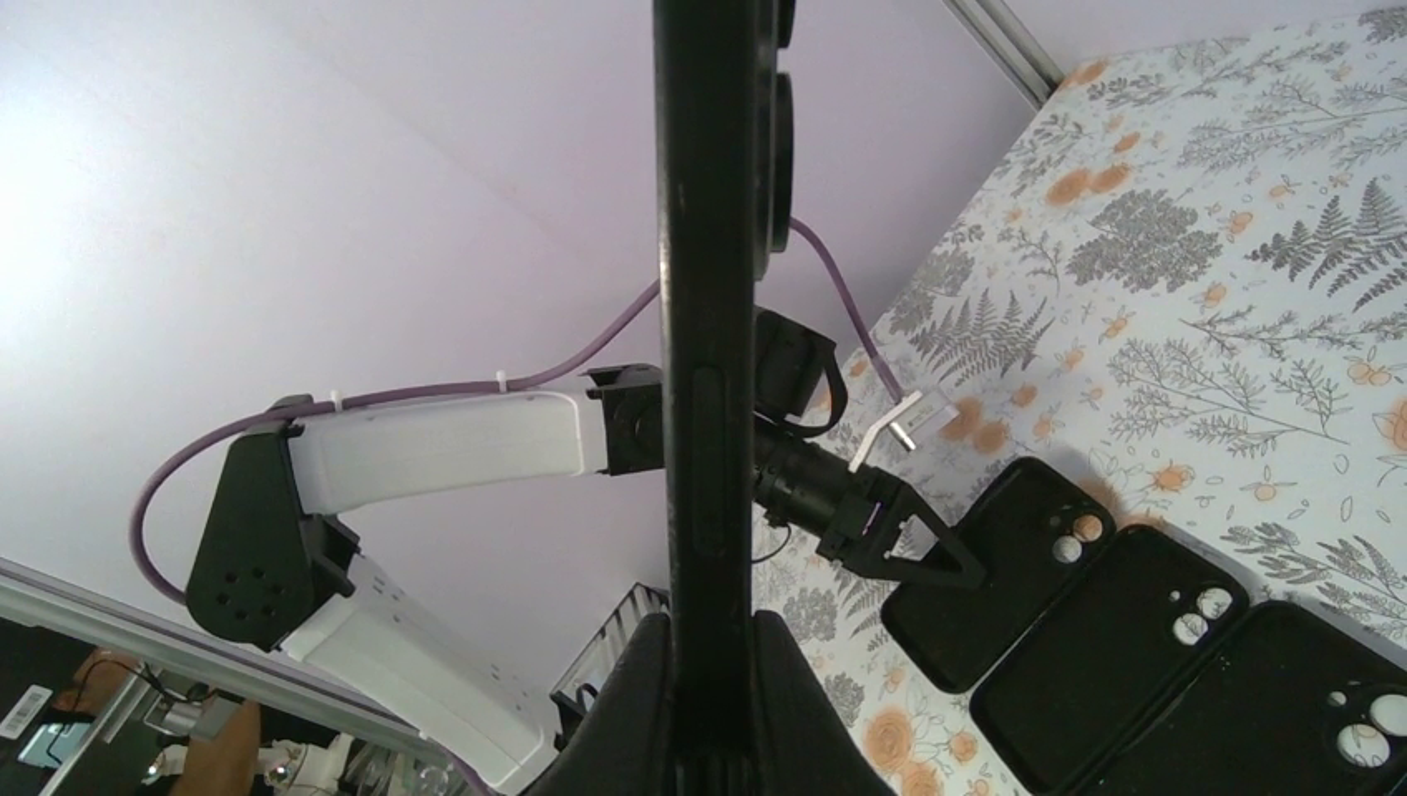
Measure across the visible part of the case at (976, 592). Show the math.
True size ≈ 15.6 cm
Endpoints: (914, 661), (1075, 486)
Size in pixels = √((1075 − 914)² + (661 − 486)²) = 238 px
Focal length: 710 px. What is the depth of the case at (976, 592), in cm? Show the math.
Distance = focal length × true size ÷ size in pixels = 710 × 15.6 ÷ 238 = 46.5 cm
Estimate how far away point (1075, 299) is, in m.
0.548
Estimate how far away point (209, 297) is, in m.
0.645
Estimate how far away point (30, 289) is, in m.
0.608
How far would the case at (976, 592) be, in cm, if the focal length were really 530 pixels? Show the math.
Distance = focal length × true size ÷ size in pixels = 530 × 15.6 ÷ 238 = 34.7 cm
